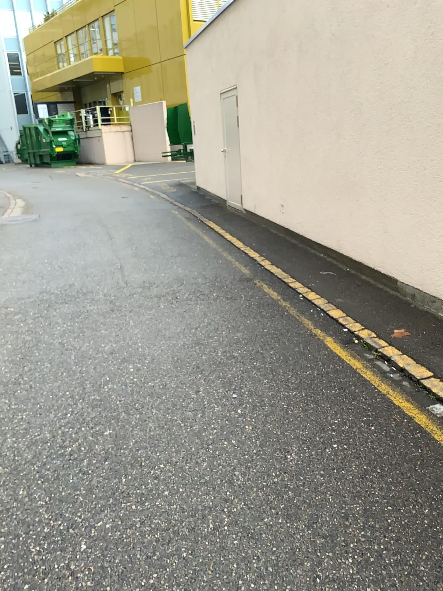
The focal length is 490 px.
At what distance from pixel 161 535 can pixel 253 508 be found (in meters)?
0.41

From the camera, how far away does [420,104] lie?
12.6 feet

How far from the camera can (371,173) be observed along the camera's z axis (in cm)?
464

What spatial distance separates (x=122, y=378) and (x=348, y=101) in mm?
3507

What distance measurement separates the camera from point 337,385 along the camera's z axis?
3.15 metres

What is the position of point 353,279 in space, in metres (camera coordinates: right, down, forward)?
(1.34, -0.10, 4.99)

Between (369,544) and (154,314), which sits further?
(154,314)

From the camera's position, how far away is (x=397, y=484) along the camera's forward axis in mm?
2270

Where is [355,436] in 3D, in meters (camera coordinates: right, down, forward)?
(0.72, 0.79, 2.63)

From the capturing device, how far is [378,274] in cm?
489

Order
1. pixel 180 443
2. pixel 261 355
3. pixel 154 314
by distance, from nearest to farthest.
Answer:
1. pixel 180 443
2. pixel 261 355
3. pixel 154 314

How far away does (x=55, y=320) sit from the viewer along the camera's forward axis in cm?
433

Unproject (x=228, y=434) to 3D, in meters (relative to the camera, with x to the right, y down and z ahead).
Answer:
(0.04, 0.79, 2.68)

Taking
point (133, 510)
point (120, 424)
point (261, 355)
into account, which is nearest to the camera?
point (133, 510)

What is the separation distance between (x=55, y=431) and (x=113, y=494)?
0.66 metres

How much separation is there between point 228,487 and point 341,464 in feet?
1.89

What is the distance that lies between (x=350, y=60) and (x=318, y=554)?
14.5 ft

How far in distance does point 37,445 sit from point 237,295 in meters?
2.56

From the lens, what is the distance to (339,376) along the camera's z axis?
129 inches

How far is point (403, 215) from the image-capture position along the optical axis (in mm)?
4254

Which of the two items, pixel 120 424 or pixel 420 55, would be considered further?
pixel 420 55

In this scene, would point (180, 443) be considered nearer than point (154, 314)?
Yes

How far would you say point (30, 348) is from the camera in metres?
3.80
